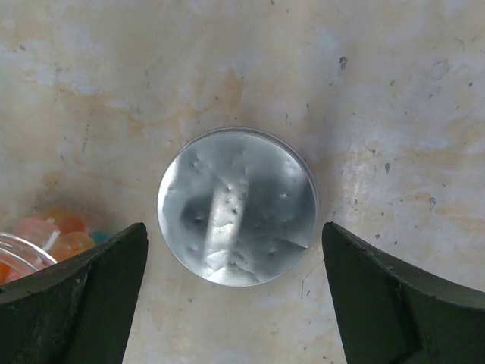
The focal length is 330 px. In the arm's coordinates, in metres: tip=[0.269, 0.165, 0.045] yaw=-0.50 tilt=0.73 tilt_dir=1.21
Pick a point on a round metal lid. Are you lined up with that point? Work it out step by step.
Round metal lid: at (237, 208)
Going straight down, the gripper lands at: (239, 220)
Gap right in the picture: about -0.001 m
Gap up in the picture: about 0.005 m
Picture right, in the arm's axes = (cos(yaw), sin(yaw)) = (cos(-0.50), sin(-0.50)) = (0.878, -0.479)
Picture up, in the arm's axes = (-sin(yaw), cos(yaw)) = (0.479, 0.878)
Move = gap right * picture right + gap up * picture up = -0.001 * (0.878, -0.479) + 0.005 * (0.479, 0.878) = (0.002, 0.005) m
New position = tip + move = (0.269, 0.165) + (0.002, 0.005) = (0.271, 0.170) m
Length of the move = sqrt(0.002^2 + 0.005^2) = 0.005 m
Lined up (within 0.02 m)? 0.005 < 0.02, so yes
